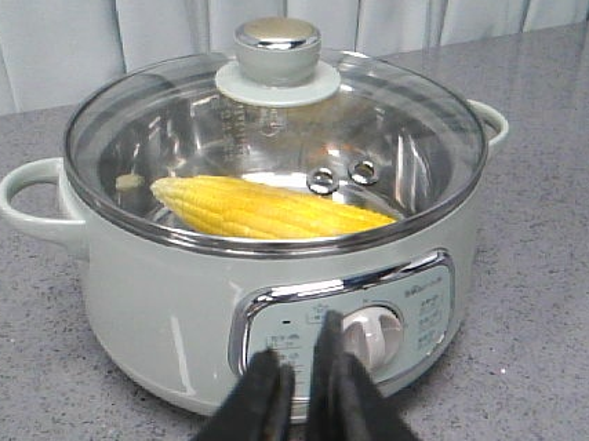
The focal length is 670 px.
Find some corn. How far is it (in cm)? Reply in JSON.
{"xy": [217, 206], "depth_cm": 41.8}
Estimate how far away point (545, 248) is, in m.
0.531
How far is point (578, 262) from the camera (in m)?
0.519
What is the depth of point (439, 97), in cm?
42.7
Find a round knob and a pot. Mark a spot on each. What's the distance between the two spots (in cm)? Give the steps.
Round knob: at (373, 330), depth ~ 31.9 cm
Pot: at (284, 110), depth ~ 35.8 cm
Offset in the image plane ~ 11.9 cm
Depth offset = 35.8 - 31.9 = 3.9 cm
Total distance = sqrt(offset in the image plane**2 + depth offset**2) = sqrt(11.9**2 + 3.9**2) = 12.5 cm
